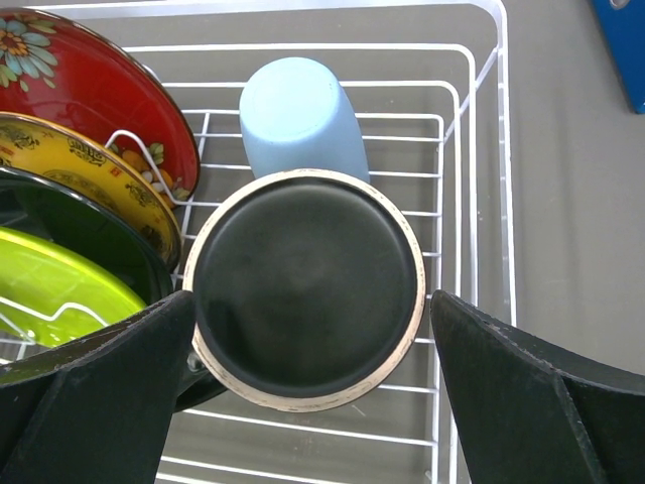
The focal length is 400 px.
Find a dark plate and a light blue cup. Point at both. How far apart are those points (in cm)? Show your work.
Dark plate: pixel (38, 207), depth ~ 22.2 cm
Light blue cup: pixel (298, 121), depth ~ 19.3 cm
Gap across the image ~ 15.5 cm
Depth gap = 22.2 - 19.3 = 2.9 cm
Distance = sqrt(gap across the image**2 + depth gap**2) = sqrt(15.5**2 + 2.9**2) = 15.8 cm
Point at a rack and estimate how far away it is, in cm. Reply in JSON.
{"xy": [439, 160], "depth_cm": 30.9}
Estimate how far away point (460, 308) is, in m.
0.123
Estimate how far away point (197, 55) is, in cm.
37.7
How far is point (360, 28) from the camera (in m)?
0.359
